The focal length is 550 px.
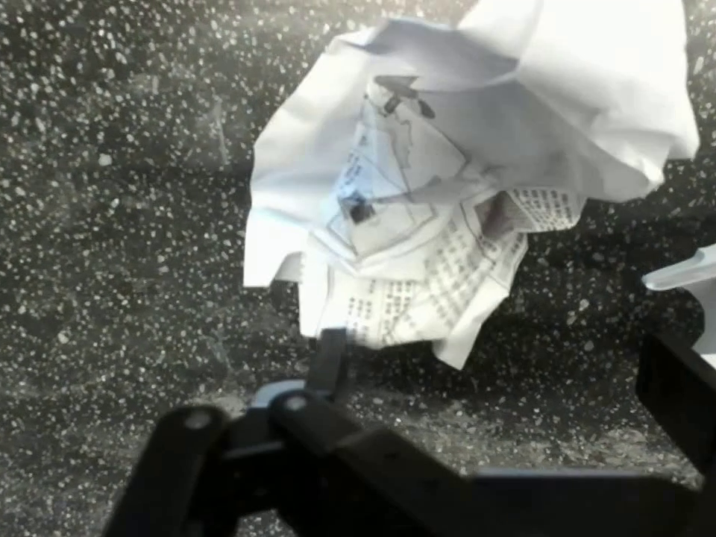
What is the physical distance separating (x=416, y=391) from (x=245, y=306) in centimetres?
7.6

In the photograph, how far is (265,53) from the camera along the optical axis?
0.617ft

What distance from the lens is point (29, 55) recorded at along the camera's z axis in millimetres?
203

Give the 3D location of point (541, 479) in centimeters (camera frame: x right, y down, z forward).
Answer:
(3.2, 3.7, 9.3)

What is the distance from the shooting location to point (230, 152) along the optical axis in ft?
0.66

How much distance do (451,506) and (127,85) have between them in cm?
18.4

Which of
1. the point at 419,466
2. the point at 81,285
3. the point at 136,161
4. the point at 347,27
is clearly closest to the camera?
the point at 419,466

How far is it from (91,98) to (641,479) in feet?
0.68

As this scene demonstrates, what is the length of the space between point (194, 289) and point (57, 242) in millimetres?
58

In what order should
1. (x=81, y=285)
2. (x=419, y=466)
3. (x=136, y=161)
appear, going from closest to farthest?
(x=419, y=466), (x=136, y=161), (x=81, y=285)

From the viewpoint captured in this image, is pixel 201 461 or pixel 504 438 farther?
pixel 504 438

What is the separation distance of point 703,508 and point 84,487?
27.2 centimetres

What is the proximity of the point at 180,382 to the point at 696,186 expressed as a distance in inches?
8.34

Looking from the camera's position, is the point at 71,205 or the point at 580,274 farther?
the point at 71,205

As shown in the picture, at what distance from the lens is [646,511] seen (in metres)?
0.08

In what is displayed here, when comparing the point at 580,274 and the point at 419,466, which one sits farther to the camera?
the point at 580,274

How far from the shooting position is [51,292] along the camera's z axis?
0.770 feet

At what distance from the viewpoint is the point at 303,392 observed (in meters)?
0.12

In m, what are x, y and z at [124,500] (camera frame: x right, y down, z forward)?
(-0.036, 0.037, 0.088)

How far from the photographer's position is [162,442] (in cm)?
10.2

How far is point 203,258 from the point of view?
0.22 meters

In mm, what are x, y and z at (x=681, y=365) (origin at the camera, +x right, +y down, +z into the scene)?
(81, 24, 132)

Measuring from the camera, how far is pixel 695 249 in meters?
0.18
